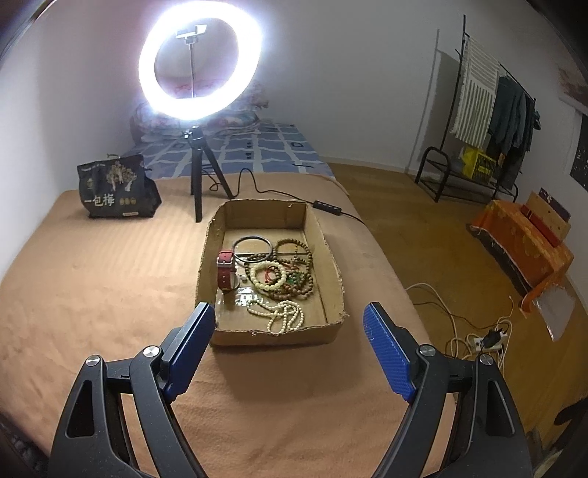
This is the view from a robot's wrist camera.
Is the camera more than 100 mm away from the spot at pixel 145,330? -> yes
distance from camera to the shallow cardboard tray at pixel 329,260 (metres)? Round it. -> about 0.31 m
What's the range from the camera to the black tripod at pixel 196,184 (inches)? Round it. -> about 18 in
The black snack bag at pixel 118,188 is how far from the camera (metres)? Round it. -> about 0.41 m
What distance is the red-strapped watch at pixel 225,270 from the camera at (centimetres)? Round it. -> about 29 cm
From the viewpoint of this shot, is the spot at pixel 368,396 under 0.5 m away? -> yes
